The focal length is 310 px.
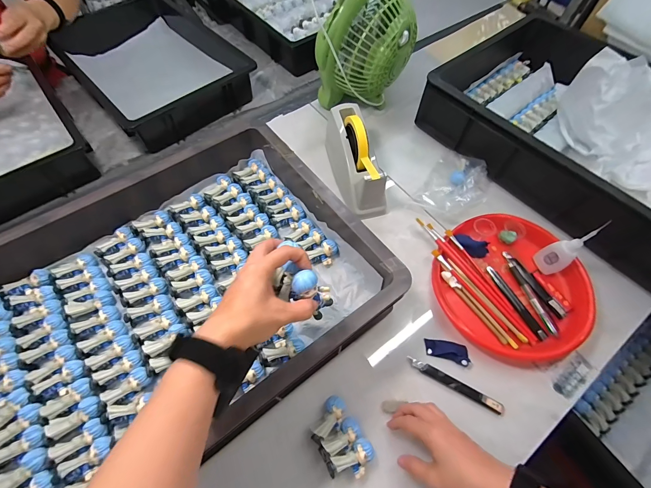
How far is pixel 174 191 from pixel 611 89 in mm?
814

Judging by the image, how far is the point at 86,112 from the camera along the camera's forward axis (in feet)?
2.39

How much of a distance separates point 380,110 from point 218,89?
37.5 cm

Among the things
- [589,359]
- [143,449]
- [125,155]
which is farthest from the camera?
[125,155]

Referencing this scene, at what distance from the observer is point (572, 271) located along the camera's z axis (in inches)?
20.53

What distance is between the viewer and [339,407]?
16.57 inches

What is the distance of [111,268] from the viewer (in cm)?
47.9

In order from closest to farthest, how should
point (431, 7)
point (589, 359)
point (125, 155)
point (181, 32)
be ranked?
point (589, 359) < point (125, 155) < point (181, 32) < point (431, 7)

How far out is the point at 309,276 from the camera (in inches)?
12.58

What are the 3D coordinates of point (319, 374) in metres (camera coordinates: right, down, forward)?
(-0.008, 0.191, 0.454)

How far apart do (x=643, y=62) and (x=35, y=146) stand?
125.2cm

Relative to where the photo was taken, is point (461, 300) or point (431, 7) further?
point (431, 7)

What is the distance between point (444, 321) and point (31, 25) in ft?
3.06

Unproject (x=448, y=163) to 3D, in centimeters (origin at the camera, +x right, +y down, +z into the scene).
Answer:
(26.1, -17.0, 65.7)

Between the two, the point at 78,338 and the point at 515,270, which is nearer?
the point at 78,338

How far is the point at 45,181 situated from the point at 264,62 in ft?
1.89

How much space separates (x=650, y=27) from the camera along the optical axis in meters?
0.64

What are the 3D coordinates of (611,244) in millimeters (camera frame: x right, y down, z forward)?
(494, 1, 535)

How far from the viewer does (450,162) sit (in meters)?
0.66

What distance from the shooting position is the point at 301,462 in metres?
0.40

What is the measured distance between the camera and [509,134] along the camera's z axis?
55.4 centimetres

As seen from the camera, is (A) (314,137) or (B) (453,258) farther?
(A) (314,137)

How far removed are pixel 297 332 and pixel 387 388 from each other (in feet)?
0.52
